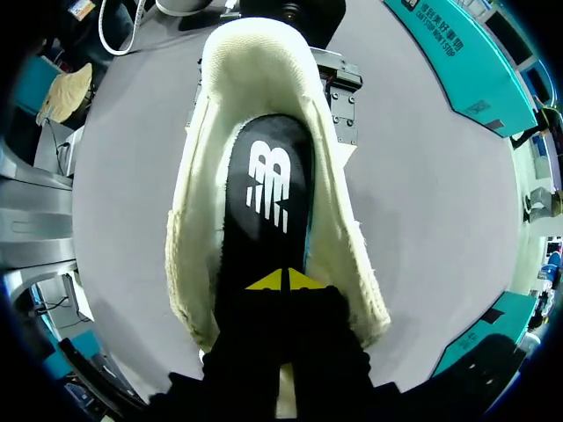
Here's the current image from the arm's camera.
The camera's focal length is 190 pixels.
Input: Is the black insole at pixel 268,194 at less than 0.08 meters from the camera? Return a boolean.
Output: False
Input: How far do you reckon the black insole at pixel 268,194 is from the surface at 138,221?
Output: 153 millimeters
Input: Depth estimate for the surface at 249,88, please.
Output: 82 millimeters
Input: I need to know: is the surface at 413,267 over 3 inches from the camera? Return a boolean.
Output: True
